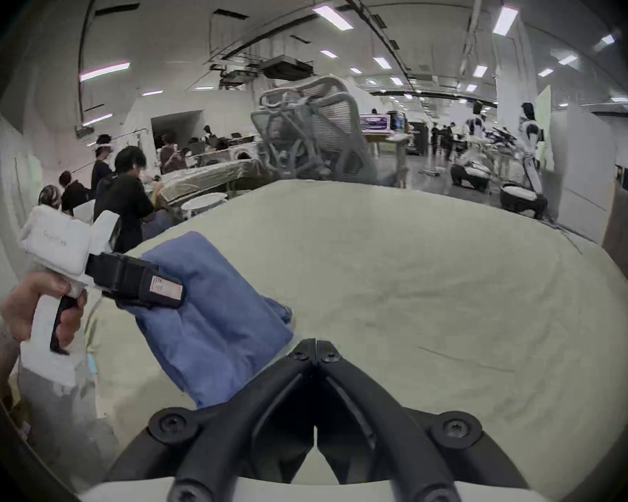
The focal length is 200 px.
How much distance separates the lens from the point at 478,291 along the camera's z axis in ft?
0.972

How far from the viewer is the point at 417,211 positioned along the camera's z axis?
64.7 centimetres

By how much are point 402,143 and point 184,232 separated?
121.1cm

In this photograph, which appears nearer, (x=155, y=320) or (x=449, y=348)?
(x=155, y=320)

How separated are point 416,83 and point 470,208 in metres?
7.325

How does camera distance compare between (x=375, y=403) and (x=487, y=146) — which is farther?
(x=487, y=146)

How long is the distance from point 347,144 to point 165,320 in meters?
1.113

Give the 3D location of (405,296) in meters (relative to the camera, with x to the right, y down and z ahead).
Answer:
(0.154, 0.077, 0.316)

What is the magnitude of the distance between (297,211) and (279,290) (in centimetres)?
40.7

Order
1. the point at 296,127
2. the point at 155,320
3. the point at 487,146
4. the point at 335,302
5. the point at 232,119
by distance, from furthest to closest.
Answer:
1. the point at 232,119
2. the point at 487,146
3. the point at 296,127
4. the point at 335,302
5. the point at 155,320

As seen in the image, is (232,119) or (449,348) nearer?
(449,348)

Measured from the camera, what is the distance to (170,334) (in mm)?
159

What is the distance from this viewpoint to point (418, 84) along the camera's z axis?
4727 mm

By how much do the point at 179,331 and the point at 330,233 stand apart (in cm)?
42.8

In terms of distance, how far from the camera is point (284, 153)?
1.545 m

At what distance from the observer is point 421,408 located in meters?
0.160

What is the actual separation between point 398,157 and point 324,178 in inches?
19.17

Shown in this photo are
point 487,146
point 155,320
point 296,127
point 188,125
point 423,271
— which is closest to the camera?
point 155,320

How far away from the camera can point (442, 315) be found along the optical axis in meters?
0.270

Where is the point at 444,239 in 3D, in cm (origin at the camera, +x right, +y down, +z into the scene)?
(34.3, -3.1, 46.8)

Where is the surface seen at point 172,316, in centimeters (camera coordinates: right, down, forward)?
(-15.1, 6.9, 17.8)

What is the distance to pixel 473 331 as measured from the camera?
9.11 inches

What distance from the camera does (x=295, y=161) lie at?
63.41 inches
